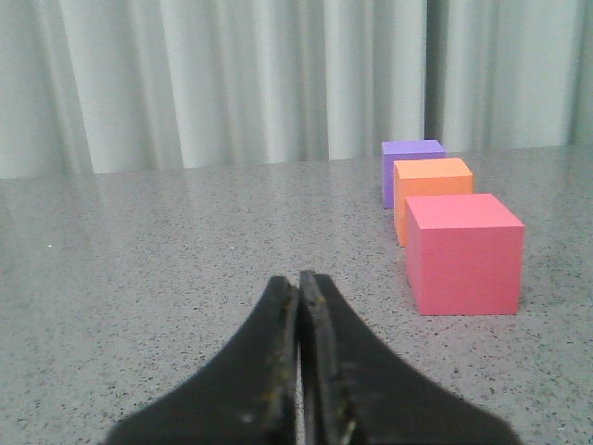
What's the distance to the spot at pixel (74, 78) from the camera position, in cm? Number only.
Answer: 69.0
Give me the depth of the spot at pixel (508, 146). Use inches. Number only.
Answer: 28.5
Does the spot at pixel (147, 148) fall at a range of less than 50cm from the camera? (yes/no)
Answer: no
